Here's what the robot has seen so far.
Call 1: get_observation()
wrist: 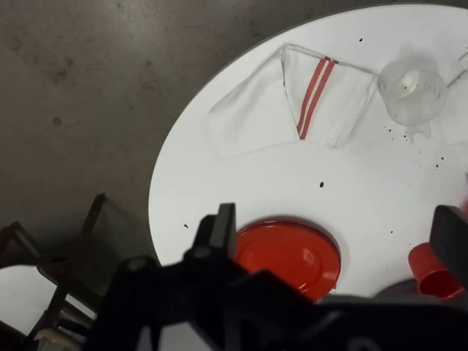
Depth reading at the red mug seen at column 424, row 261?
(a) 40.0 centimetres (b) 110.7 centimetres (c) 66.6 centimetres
(c)
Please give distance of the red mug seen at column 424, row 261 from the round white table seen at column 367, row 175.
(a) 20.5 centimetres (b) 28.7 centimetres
(a)
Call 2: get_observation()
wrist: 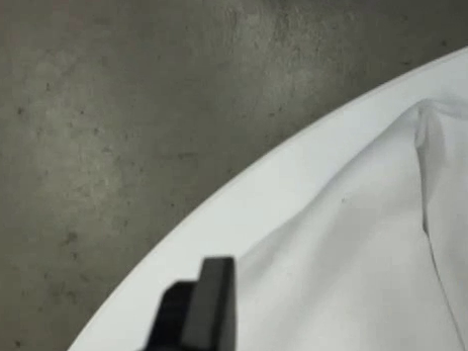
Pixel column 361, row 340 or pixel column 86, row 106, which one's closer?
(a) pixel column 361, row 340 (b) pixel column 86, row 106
(a)
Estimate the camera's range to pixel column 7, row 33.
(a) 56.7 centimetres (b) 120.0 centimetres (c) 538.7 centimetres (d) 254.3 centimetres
(b)
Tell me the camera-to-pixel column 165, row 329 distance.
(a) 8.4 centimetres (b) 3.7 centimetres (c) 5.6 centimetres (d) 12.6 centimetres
(d)
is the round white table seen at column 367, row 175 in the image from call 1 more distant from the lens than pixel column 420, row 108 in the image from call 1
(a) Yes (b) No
(a)
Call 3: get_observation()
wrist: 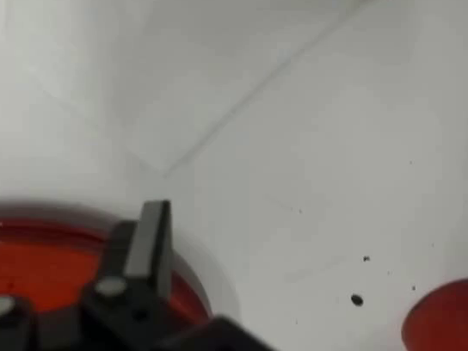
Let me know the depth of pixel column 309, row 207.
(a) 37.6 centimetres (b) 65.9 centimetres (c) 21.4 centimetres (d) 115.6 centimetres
(a)
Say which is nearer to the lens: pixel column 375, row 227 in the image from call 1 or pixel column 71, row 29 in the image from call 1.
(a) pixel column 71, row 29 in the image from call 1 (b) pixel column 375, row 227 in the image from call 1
(b)
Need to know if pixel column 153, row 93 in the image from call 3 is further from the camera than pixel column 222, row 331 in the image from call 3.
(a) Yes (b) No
(a)
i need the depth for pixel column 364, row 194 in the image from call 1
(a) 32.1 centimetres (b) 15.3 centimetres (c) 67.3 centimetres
(c)
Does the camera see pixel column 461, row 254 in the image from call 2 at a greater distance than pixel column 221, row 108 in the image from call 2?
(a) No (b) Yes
(a)
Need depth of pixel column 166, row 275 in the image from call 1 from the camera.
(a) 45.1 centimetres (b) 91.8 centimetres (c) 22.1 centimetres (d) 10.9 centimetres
(d)
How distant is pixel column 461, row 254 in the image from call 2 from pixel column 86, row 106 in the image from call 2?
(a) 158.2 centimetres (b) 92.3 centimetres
(b)
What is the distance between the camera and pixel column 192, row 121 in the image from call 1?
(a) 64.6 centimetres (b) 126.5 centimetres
(a)
